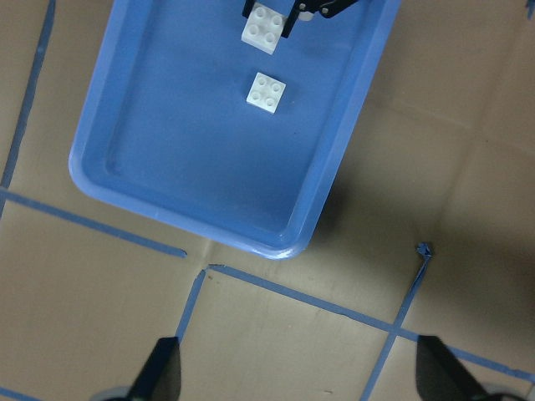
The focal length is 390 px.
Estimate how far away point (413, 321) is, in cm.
46.6
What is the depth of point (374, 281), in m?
0.458
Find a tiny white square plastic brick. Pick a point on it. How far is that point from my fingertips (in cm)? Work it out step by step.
Where the fingertips would meet: pixel (299, 340), depth ≈ 16.0 cm
Tiny white square plastic brick: pixel (264, 25), depth ≈ 37.9 cm
Ahead = object depth - fingertip depth = 37.9 - 16.0 = 21.9 cm
Right of the fingertips ≈ -1.8 cm
Down from the fingertips ≈ -22.9 cm
Distance = sqrt(ahead^2 + right^2 + down^2) = sqrt(21.9^2 + (-1.8)^2 + (-22.9)^2) = 31.7 cm
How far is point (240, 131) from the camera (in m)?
0.429
